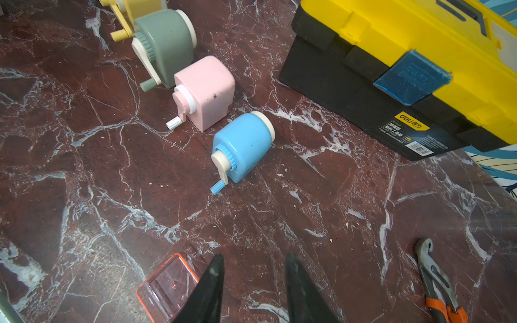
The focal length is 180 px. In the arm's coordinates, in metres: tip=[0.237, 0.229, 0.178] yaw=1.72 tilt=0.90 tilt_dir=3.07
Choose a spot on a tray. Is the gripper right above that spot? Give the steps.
Tray: at (165, 285)
Where the gripper would land: (221, 250)
Gap right in the picture ~ -0.064 m
Gap up in the picture ~ -0.035 m
Picture right, in the arm's axes = (cos(yaw), sin(yaw)) = (cos(1.72), sin(1.72)) = (-0.149, 0.989)
Picture up, in the arm's axes = (-sin(yaw), cos(yaw)) = (-0.989, -0.149)
Move = gap right * picture right + gap up * picture up = -0.064 * (-0.149, 0.989) + (-0.035) * (-0.989, -0.149) = (0.044, -0.058) m
Goal = tip + move = (0.237, 0.229) + (0.044, -0.058) = (0.281, 0.171) m
Distance to move = sqrt(0.044**2 + (-0.058)**2) = 0.073 m
Lined up (within 0.02 m)? 0.073 >= 0.02, so no
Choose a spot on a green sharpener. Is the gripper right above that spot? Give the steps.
Green sharpener: at (165, 42)
Where the gripper would land: (221, 250)
Gap right in the picture ~ -0.101 m
Gap up in the picture ~ 0.232 m
Picture right, in the arm's axes = (cos(yaw), sin(yaw)) = (cos(1.72), sin(1.72)) = (-0.149, 0.989)
Picture up, in the arm's axes = (-sin(yaw), cos(yaw)) = (-0.989, -0.149)
Move = gap right * picture right + gap up * picture up = -0.101 * (-0.149, 0.989) + 0.232 * (-0.989, -0.149) = (-0.214, -0.134) m
Goal = tip + move = (0.237, 0.229) + (-0.214, -0.134) = (0.023, 0.095) m
Distance to move = sqrt((-0.214)**2 + (-0.134)**2) = 0.252 m
Lined up (within 0.02 m)? 0.252 >= 0.02, so no
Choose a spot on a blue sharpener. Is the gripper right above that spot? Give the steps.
Blue sharpener: at (242, 147)
Where the gripper would land: (221, 250)
Gap right in the picture ~ 0.006 m
Gap up in the picture ~ 0.102 m
Picture right, in the arm's axes = (cos(yaw), sin(yaw)) = (cos(1.72), sin(1.72)) = (-0.149, 0.989)
Picture up, in the arm's axes = (-sin(yaw), cos(yaw)) = (-0.989, -0.149)
Move = gap right * picture right + gap up * picture up = 0.006 * (-0.149, 0.989) + 0.102 * (-0.989, -0.149) = (-0.102, -0.009) m
Goal = tip + move = (0.237, 0.229) + (-0.102, -0.009) = (0.135, 0.220) m
Distance to move = sqrt((-0.102)**2 + (-0.009)**2) = 0.102 m
Lined up (within 0.02 m)? 0.102 >= 0.02, so no
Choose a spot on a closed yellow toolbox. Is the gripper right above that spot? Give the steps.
Closed yellow toolbox: at (405, 42)
Where the gripper would land: (221, 250)
Gap right in the picture ~ 0.190 m
Gap up in the picture ~ 0.222 m
Picture right, in the arm's axes = (cos(yaw), sin(yaw)) = (cos(1.72), sin(1.72)) = (-0.149, 0.989)
Picture up, in the arm's axes = (-sin(yaw), cos(yaw)) = (-0.989, -0.149)
Move = gap right * picture right + gap up * picture up = 0.190 * (-0.149, 0.989) + 0.222 * (-0.989, -0.149) = (-0.248, 0.155) m
Goal = tip + move = (0.237, 0.229) + (-0.248, 0.155) = (-0.011, 0.384) m
Distance to move = sqrt((-0.248)**2 + 0.155**2) = 0.292 m
Lined up (within 0.02 m)? 0.292 >= 0.02, so no
